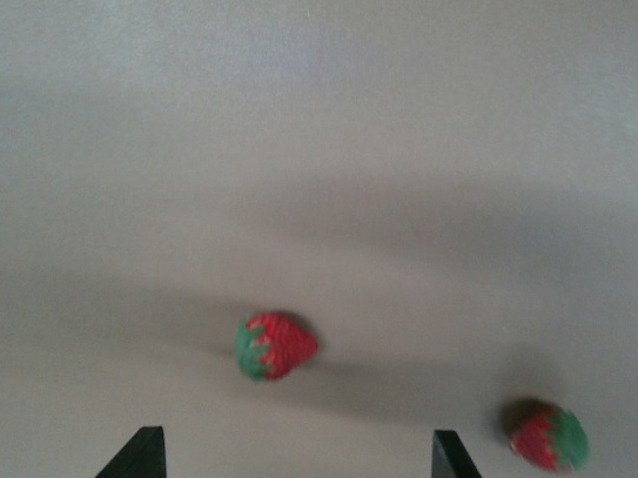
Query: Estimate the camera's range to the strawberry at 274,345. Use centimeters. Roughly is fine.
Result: The distance between the lens and the strawberry at 274,345 is 20 centimeters.
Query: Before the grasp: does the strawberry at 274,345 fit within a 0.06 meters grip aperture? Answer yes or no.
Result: Yes.
